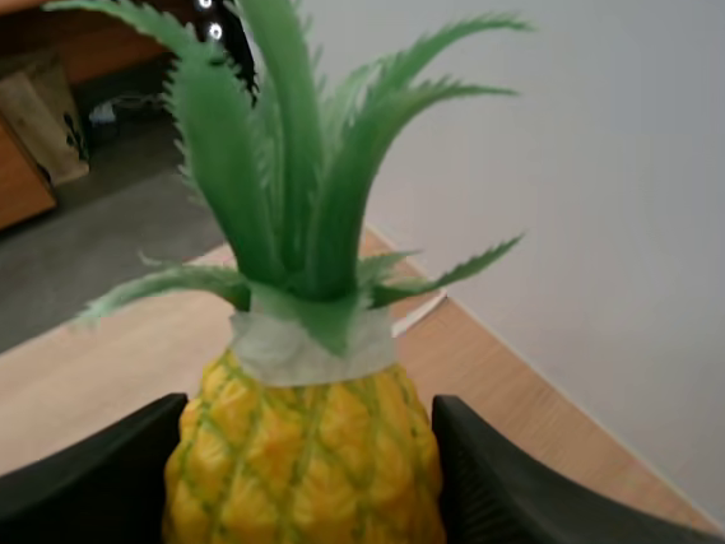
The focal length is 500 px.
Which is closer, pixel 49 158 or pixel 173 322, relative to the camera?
pixel 173 322

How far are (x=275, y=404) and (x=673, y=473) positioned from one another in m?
0.339

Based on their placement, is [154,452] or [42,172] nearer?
[154,452]

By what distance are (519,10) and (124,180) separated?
1.751 metres

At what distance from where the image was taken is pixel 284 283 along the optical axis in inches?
3.62

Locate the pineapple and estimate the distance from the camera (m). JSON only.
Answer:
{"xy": [303, 482], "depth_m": 0.081}

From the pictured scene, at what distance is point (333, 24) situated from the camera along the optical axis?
15.57 inches

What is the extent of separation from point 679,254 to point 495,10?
0.497 ft

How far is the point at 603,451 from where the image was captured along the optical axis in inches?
13.25

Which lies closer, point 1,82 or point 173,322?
point 173,322

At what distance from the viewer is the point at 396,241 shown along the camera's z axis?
512 mm

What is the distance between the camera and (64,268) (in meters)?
1.439

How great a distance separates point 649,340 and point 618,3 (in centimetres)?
17.9

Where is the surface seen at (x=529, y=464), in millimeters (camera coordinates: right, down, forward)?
(27, 31, 79)

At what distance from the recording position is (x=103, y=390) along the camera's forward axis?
1.392 feet

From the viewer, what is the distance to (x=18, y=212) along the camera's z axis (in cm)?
152.2

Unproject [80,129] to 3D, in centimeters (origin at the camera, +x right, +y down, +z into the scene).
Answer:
(-99.3, -50.3, 174.8)

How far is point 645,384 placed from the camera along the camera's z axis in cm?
29.7
